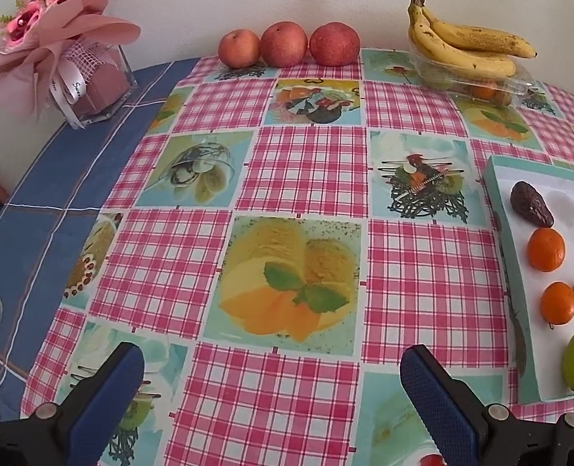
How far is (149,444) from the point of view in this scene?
170 mm

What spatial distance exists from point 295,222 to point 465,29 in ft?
1.231

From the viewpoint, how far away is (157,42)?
50.1 centimetres

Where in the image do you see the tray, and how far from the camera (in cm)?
(511,283), 20.3 cm

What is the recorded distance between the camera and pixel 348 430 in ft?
0.566

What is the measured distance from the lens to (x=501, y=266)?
8.83 inches

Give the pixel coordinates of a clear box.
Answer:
[105,91]

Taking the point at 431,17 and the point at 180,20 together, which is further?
the point at 180,20

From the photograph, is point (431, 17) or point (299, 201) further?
point (431, 17)

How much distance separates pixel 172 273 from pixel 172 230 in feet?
0.155

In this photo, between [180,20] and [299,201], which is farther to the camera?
[180,20]

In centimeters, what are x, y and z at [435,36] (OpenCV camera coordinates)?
(19.6, -25.9, 31.1)

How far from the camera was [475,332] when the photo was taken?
19.9cm

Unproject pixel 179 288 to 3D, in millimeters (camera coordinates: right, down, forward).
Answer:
(-92, 47, 250)

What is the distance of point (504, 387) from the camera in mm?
170

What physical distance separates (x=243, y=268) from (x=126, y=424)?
162 mm

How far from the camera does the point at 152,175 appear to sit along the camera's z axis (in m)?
0.337

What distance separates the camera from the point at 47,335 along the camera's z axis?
0.232 metres

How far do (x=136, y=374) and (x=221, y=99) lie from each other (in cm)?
39.3
